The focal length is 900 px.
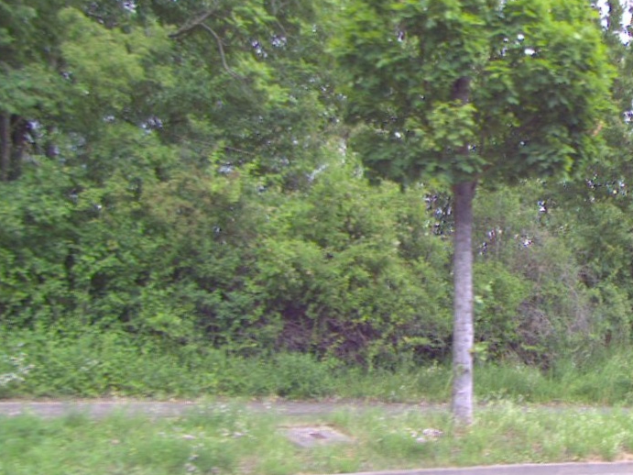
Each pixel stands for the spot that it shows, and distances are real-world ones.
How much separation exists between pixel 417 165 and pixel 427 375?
636cm

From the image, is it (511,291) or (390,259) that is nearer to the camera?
(390,259)

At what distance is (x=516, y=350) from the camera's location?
17747 millimetres

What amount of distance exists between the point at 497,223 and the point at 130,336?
323 inches

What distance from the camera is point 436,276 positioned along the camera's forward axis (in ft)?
56.8

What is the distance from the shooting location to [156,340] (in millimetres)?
14733

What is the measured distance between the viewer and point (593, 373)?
16987 mm

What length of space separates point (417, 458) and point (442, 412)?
2.10m

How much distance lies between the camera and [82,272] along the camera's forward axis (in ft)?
48.7

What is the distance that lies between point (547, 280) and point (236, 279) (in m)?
6.63

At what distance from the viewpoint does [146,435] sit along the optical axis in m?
9.36

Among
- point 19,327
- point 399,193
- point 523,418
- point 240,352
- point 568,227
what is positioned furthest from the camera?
point 568,227

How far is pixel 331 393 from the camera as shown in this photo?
1401 cm

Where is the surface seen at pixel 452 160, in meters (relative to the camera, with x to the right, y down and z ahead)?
(1.68, -0.89, 11.15)

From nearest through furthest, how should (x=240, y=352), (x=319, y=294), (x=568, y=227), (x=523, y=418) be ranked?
(x=523, y=418) → (x=240, y=352) → (x=319, y=294) → (x=568, y=227)

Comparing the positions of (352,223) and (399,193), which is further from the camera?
(399,193)

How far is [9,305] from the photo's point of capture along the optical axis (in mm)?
14412

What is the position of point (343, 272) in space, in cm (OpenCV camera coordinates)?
(50, 62, 1650)

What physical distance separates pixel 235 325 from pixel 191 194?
2235 mm

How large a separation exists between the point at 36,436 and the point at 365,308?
27.3 feet

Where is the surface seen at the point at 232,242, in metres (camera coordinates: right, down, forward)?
(-1.43, 0.11, 15.90)

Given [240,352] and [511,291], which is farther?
[511,291]

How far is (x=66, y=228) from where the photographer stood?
15.3m
